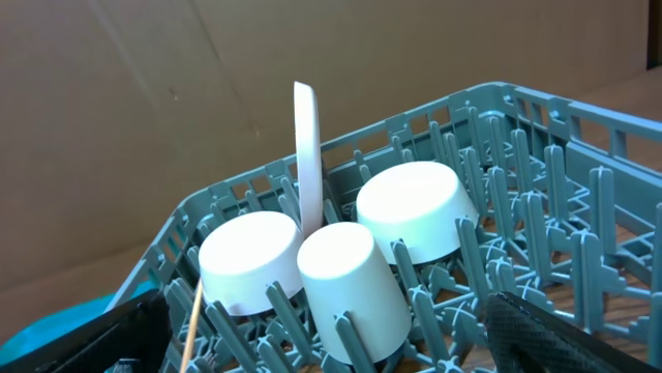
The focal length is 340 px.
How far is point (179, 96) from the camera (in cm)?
56.6
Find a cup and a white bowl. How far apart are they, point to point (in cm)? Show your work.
Cup: at (350, 284), depth ≈ 21.3 cm
White bowl: at (412, 200), depth ≈ 29.1 cm
Offset in the image plane ≈ 7.7 cm
Depth offset = 29.1 - 21.3 = 7.8 cm
Total distance = √(offset in the image plane² + depth offset²) = √(7.7² + 7.8²) = 11.0 cm
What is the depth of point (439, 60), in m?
0.542
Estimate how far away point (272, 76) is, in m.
0.552
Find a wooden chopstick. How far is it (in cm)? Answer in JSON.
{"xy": [199, 291], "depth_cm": 33.7}
